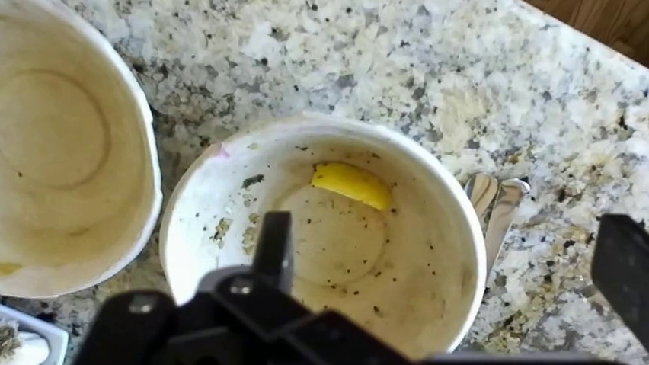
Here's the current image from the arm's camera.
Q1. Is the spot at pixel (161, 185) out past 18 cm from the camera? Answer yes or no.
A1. Yes.

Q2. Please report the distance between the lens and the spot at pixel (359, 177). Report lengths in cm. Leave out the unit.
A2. 38.3

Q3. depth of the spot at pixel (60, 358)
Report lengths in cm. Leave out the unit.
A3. 43.2

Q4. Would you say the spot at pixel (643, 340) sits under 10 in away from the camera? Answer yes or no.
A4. Yes.

